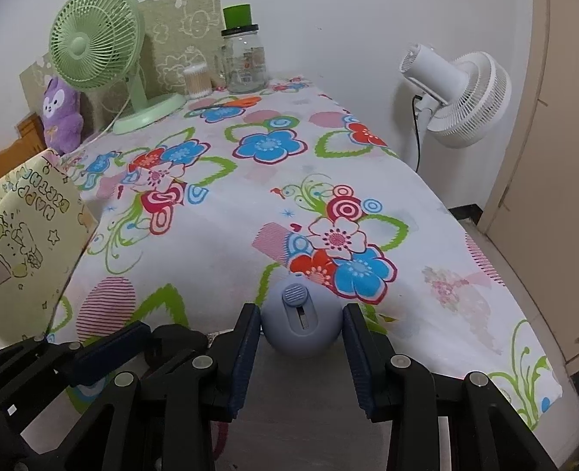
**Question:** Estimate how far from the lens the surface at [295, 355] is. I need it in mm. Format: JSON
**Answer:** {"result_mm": 110}

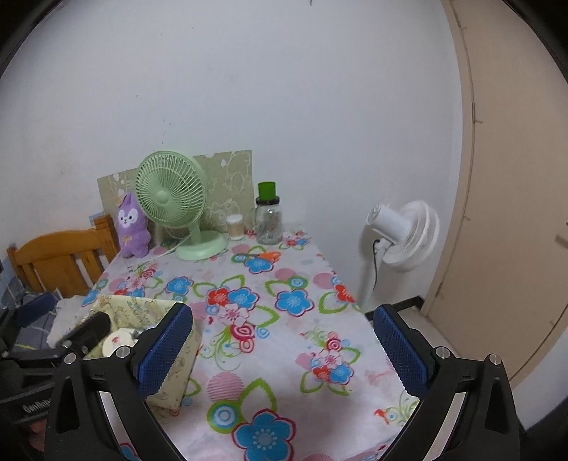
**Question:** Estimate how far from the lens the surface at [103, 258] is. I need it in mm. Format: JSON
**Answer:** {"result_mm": 687}

